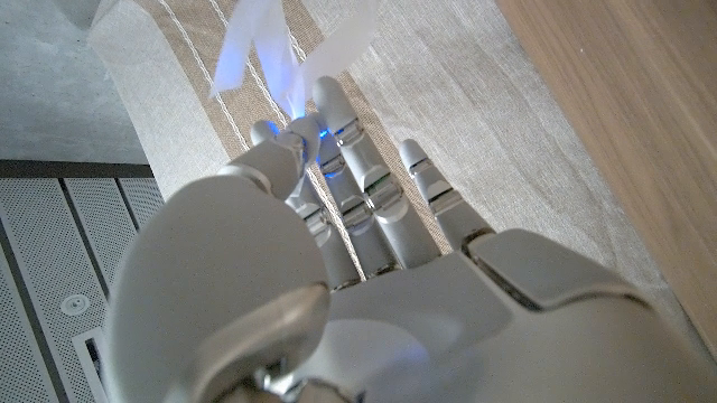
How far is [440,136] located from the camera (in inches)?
16.14

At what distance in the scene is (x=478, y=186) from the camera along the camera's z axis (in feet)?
1.30

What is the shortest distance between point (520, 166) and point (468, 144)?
7.9 centimetres

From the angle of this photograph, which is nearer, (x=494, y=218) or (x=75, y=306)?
(x=494, y=218)

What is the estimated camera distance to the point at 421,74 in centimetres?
41.9

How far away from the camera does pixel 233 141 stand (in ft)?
1.88

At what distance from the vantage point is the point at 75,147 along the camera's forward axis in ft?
3.59

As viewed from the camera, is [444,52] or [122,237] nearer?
[444,52]

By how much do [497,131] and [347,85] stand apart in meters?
0.27

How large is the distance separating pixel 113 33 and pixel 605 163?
1142mm

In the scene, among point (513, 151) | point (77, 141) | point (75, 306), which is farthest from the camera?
point (77, 141)

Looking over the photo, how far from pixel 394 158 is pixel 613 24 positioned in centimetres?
27.5

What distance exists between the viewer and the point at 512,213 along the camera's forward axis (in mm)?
383

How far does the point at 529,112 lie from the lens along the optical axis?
371mm

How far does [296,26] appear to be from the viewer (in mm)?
496

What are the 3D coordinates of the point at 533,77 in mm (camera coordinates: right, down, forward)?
(265, -175, 367)

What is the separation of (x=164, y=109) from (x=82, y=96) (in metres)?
0.59

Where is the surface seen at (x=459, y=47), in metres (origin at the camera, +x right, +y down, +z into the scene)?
(0.169, -0.233, 0.398)

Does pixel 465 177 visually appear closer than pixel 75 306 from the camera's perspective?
Yes

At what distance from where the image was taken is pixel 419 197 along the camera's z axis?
42.0 centimetres

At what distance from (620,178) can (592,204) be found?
0.05 m

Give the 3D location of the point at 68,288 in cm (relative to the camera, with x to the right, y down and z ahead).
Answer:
(-109.0, 28.6, 95.9)

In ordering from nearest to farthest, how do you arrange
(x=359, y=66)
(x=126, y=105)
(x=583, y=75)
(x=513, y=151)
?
1. (x=583, y=75)
2. (x=513, y=151)
3. (x=359, y=66)
4. (x=126, y=105)
